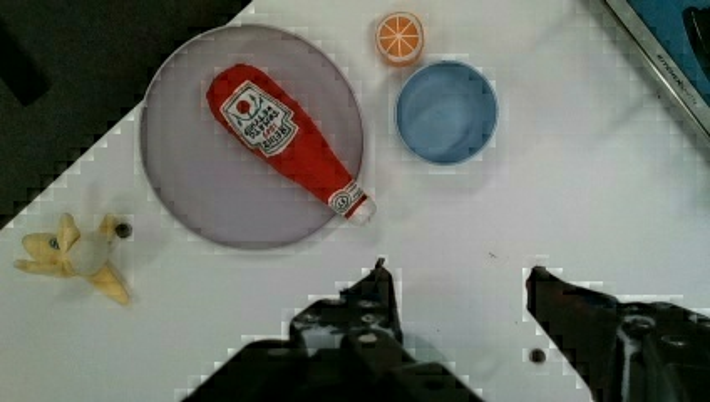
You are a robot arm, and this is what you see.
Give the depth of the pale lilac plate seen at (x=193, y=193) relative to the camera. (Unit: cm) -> That's 58.4 centimeters.
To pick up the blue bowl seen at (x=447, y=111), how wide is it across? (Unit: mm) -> 108 millimeters
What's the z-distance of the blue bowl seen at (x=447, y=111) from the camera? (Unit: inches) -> The camera is 22.7 inches from the blue bowl seen at (x=447, y=111).
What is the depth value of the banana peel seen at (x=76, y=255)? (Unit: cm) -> About 57.6 centimeters from the camera.
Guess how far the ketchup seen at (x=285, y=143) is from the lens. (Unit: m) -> Around 0.531 meters.
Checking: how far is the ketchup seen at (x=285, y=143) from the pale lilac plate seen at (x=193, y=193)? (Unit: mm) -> Straight line: 134 millimeters.
